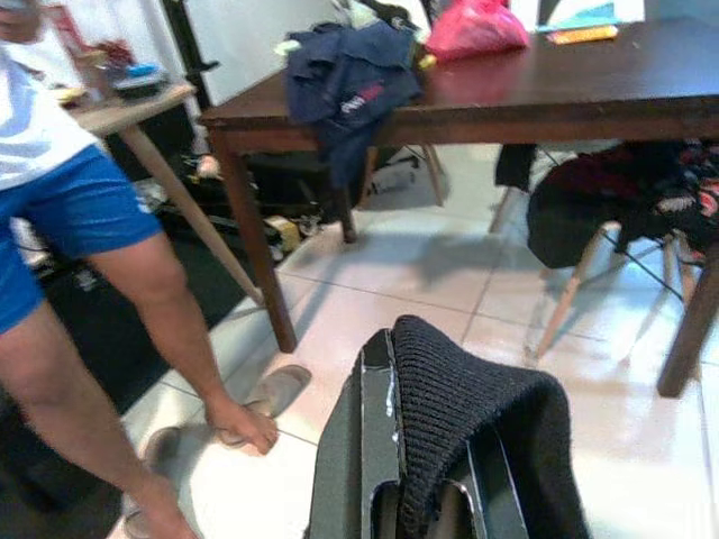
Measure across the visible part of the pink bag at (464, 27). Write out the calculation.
Actual size ≈ 18.4 cm
Opposite edges: (429, 34), (518, 19)
Size in pixels = sqrt((518 - 429)^2 + (34 - 19)^2) = 90 px
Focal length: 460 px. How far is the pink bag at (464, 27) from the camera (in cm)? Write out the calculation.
Depth = focal length * actual size / size in pixels = 460 * 18.4 / 90 = 94.0 cm
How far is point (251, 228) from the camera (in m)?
1.064
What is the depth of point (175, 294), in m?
0.836
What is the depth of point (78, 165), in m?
0.692
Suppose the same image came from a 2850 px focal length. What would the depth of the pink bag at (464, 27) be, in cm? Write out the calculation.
Depth = focal length * actual size / size in pixels = 2850 * 18.4 / 90 = 582.7 cm
